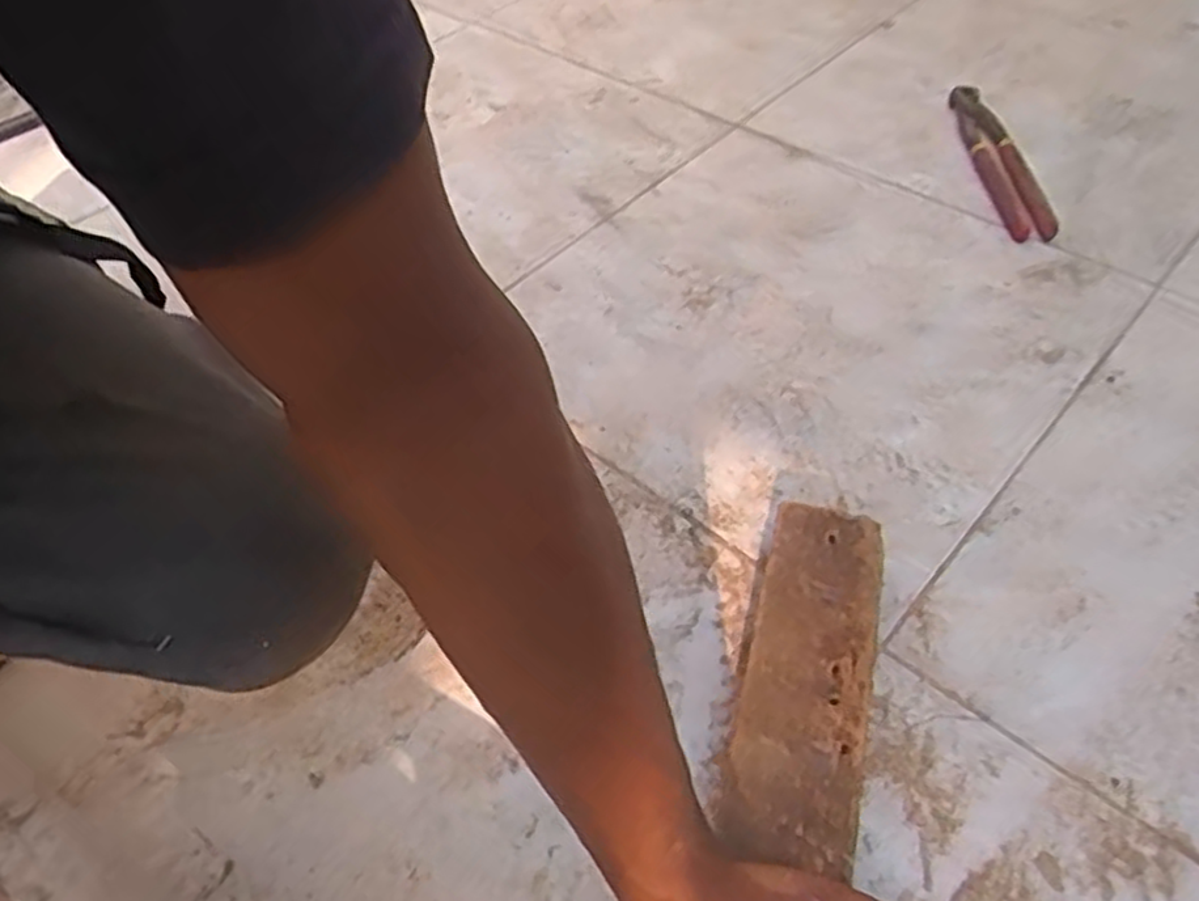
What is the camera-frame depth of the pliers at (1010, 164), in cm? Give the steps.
Opposite edges: (960, 85), (1044, 242)
Real size parallel to the image plane ~ 15.9 cm
Apparent size = sqrt((1044 - 960)**2 + (242 - 85)**2) = 178 px
Focal length ~ 860 px
Distance from the camera = focal length * real size / apparent size = 860 * 15.9 / 178 = 76.8 cm
